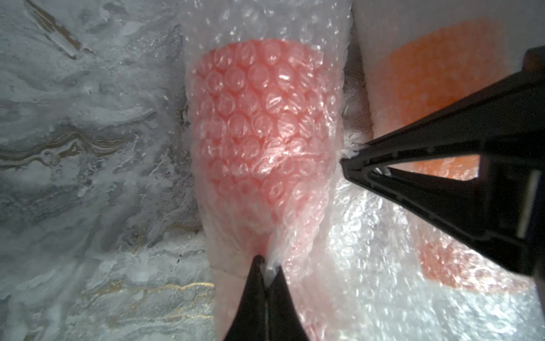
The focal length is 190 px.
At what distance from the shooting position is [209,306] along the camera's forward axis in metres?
0.150

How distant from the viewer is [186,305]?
146 millimetres

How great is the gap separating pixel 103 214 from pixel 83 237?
1.8 centimetres

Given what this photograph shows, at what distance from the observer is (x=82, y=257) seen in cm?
13.2

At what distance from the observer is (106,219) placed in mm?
137

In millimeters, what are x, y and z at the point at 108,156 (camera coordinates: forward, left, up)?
(140, 118, 4)

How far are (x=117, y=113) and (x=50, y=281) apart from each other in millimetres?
114

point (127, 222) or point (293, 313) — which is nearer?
point (293, 313)

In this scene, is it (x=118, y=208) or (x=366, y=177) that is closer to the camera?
(x=366, y=177)

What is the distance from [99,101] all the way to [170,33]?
0.073 metres

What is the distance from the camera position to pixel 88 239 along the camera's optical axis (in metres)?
0.134

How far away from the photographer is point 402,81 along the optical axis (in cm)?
14.0

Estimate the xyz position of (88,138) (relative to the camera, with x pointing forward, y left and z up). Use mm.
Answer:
(137, 130, 16)

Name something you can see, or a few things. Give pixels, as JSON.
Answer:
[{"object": "bubble wrap", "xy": [259, 124]}]

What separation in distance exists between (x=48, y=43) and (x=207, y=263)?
0.188m

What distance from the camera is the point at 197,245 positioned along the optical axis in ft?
0.492

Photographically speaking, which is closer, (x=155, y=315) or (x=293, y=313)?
(x=293, y=313)

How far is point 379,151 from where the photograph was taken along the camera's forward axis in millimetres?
103
